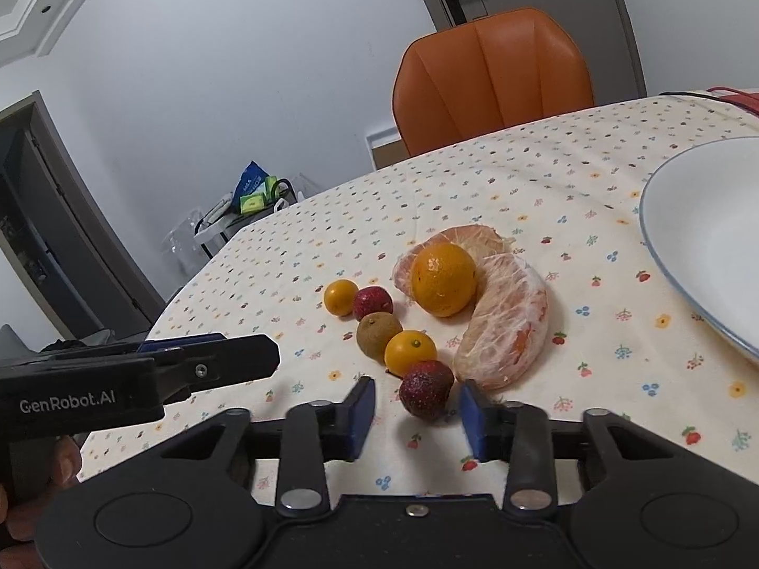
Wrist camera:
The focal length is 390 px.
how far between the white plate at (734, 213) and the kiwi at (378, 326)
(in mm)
217
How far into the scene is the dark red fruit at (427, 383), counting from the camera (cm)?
16.1
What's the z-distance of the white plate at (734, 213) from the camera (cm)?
17.0
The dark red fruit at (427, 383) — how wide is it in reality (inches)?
0.8
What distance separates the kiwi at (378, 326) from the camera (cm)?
20.0
